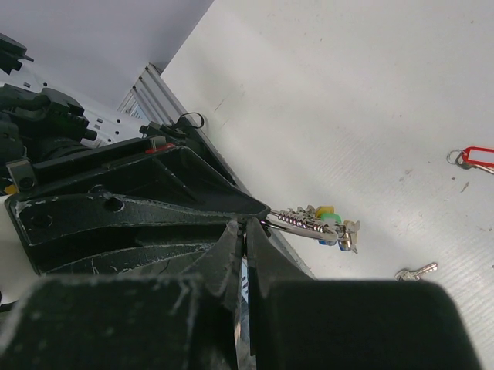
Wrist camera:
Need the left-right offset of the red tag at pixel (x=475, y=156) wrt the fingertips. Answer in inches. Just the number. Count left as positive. -11
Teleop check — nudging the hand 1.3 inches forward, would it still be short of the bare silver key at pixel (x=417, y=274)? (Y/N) Y.
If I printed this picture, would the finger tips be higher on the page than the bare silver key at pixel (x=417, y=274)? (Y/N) Y.
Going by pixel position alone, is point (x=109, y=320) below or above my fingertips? Below.
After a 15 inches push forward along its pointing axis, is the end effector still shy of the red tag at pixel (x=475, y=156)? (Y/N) N.
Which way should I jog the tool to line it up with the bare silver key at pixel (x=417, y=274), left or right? right
